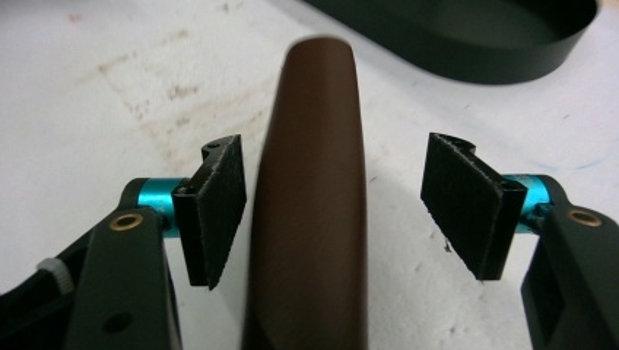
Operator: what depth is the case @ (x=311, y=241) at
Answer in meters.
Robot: The depth of the case @ (x=311, y=241) is 0.099 m.
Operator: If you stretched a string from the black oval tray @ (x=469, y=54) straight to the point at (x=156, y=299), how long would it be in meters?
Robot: The black oval tray @ (x=469, y=54) and the point at (x=156, y=299) sit about 0.221 m from each other.
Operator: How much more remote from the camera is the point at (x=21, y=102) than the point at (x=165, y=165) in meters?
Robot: The point at (x=21, y=102) is farther from the camera than the point at (x=165, y=165) by 0.037 m.
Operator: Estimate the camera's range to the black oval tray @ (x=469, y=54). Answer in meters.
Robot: The black oval tray @ (x=469, y=54) has a depth from the camera of 0.202 m.
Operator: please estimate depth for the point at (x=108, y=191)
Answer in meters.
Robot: The distance from the camera to the point at (x=108, y=191) is 0.177 m.
